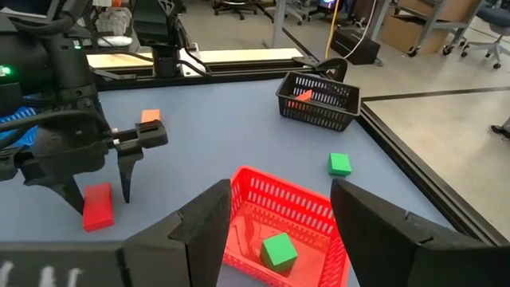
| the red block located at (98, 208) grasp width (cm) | 3.2 |
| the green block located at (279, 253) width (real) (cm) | 3.8 |
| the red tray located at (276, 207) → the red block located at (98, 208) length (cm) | 22.1 |
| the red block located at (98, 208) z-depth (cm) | 31.2 |
